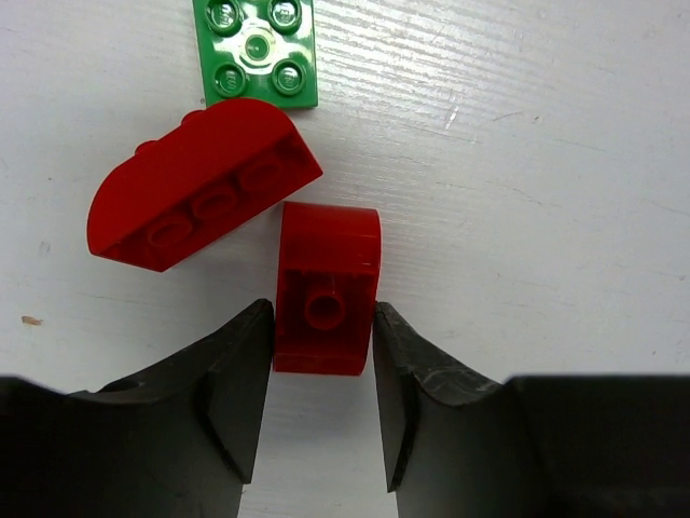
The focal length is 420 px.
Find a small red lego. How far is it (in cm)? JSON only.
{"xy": [326, 289], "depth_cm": 13.0}
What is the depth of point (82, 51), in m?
0.127
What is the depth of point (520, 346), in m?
0.175
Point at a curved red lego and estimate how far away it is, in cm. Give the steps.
Position in the image: (199, 200)
Edge pixels: (88, 246), (292, 122)
Size in the image = √((292 − 88)² + (246 − 122)²) = 239 px
Real size ≈ 6.3 cm
Depth = focal length × real size / size in the image = 420 × 6.3 / 239 = 11.1 cm
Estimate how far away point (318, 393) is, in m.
0.173
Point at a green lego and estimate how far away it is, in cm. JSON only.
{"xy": [257, 49], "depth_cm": 11.4}
